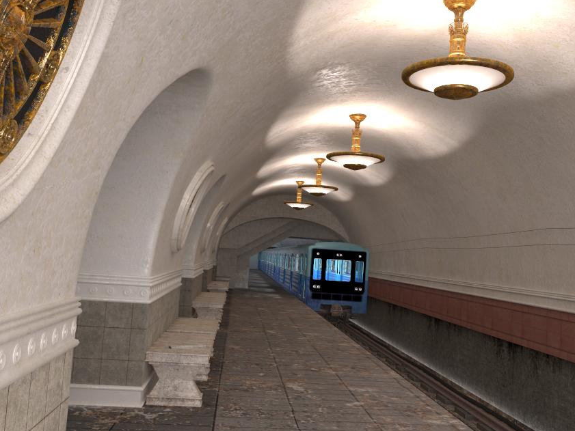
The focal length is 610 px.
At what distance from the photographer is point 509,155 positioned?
29.4ft

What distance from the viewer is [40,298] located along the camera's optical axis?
2.59m

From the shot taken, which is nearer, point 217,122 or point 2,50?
point 2,50

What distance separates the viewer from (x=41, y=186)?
233cm

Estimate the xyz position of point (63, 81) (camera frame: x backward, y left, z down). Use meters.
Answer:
(-2.06, 0.76, -0.46)

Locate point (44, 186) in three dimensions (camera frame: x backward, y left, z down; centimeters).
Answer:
(-237, 94, -11)

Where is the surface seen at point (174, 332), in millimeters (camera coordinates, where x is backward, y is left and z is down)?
(-7340, 1365, 1414)

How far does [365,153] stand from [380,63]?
2.49m

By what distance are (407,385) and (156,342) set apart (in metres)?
3.19

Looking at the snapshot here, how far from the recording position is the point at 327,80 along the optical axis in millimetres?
7944

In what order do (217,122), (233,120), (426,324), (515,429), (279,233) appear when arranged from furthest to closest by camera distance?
(279,233), (426,324), (515,429), (233,120), (217,122)

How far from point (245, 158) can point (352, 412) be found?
19.4ft

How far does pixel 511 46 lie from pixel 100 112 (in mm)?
5078

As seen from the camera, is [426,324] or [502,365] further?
[426,324]

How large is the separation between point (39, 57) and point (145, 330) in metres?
4.27

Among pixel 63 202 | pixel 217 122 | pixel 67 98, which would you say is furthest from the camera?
pixel 217 122

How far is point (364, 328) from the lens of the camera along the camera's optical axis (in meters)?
22.2

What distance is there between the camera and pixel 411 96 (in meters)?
8.90

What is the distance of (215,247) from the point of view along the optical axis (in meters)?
19.1

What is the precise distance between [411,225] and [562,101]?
8910 millimetres

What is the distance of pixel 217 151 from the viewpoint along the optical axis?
7723 mm

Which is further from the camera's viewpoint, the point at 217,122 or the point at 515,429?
the point at 515,429

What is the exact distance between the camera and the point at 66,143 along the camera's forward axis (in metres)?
2.48
